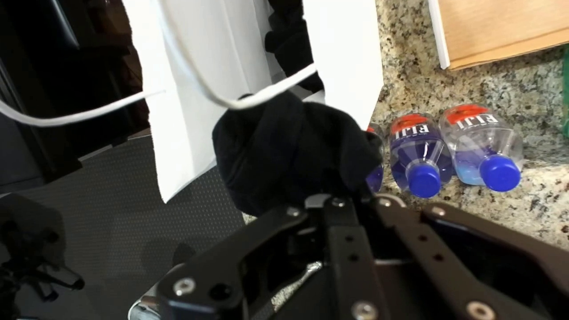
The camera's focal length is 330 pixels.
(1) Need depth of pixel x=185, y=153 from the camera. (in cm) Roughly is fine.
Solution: 23 centimetres
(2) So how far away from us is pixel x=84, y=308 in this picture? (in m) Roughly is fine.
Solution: 2.47 metres
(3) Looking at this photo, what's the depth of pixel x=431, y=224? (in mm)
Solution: 119 millimetres
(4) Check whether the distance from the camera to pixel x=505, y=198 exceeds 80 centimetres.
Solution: No
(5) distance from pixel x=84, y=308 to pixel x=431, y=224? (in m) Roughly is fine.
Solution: 3.03 metres
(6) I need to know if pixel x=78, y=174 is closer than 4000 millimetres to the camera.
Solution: Yes
